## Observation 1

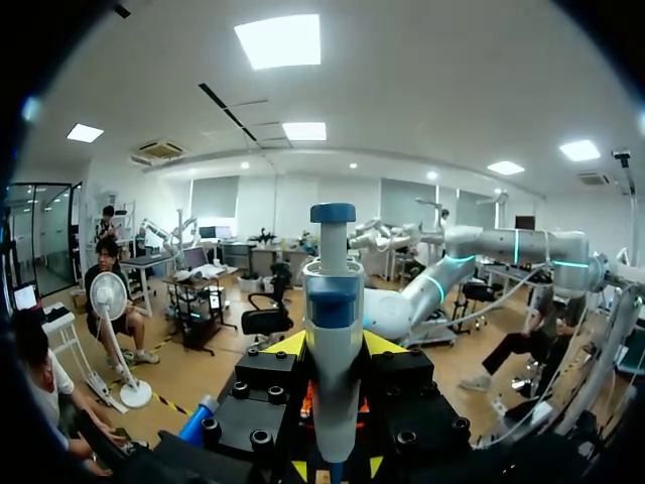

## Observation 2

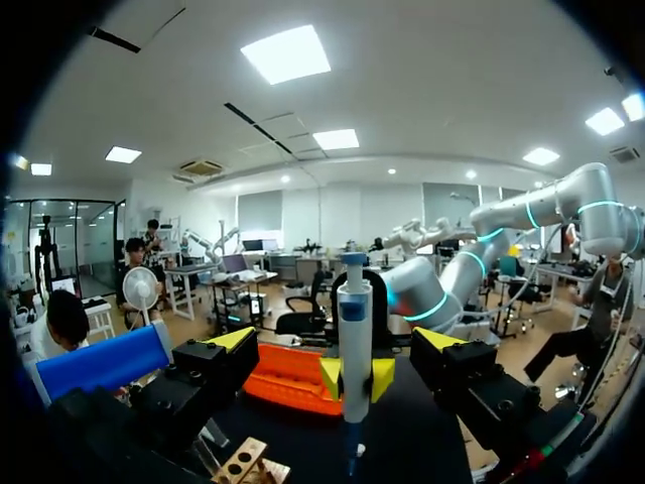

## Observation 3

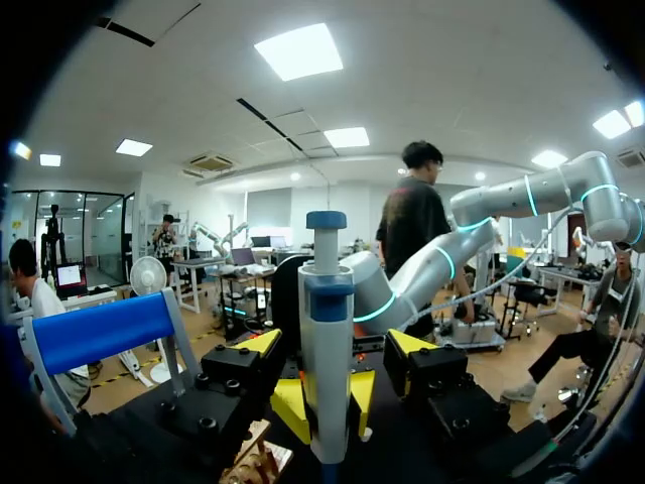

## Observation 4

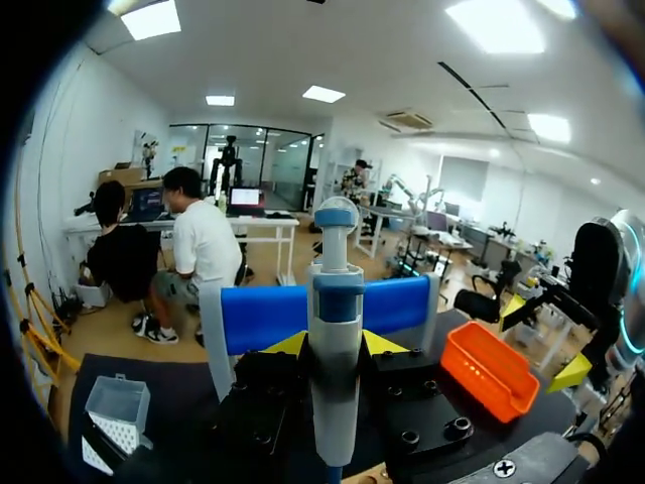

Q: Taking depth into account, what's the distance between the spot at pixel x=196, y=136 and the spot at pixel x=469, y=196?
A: roughly 728 centimeters
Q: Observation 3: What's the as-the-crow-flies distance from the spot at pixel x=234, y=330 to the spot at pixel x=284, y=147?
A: roughly 288 centimeters
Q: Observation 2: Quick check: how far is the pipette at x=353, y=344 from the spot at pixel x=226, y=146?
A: roughly 352 centimeters
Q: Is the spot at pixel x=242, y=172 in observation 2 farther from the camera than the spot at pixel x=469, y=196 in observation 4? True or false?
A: false
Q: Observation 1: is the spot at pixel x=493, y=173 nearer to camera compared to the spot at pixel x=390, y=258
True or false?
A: true
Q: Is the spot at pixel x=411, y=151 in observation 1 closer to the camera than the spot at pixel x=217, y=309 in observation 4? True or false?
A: false
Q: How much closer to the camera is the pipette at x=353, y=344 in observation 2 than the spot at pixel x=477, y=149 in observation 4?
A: 333 centimeters
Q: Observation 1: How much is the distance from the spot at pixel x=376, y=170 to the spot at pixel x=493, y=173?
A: roughly 273 centimeters
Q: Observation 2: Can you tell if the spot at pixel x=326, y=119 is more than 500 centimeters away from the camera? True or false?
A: false
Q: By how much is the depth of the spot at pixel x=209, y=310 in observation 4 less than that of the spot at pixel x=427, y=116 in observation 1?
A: 181 centimeters
